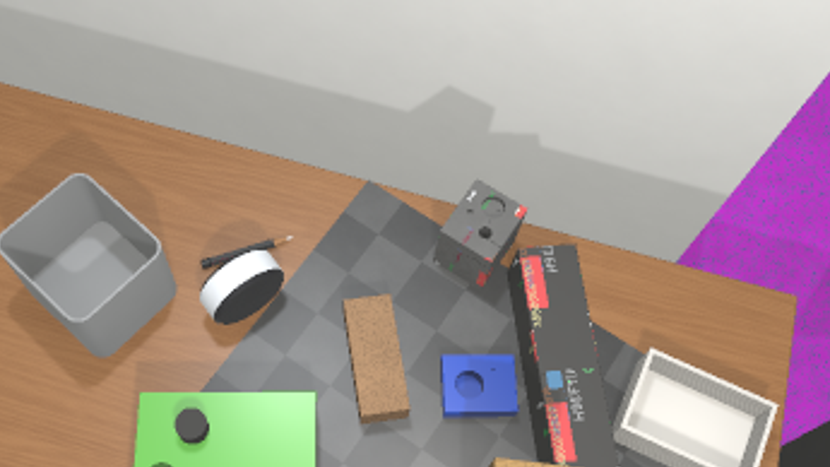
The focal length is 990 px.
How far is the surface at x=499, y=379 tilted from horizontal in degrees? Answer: 0°.
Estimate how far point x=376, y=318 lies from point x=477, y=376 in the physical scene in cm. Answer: 11.9 centimetres.
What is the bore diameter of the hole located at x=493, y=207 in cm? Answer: 2.5 centimetres.
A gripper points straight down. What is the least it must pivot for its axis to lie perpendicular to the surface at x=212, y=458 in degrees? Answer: 0°.
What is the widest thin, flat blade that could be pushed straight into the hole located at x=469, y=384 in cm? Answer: 3.0 centimetres.
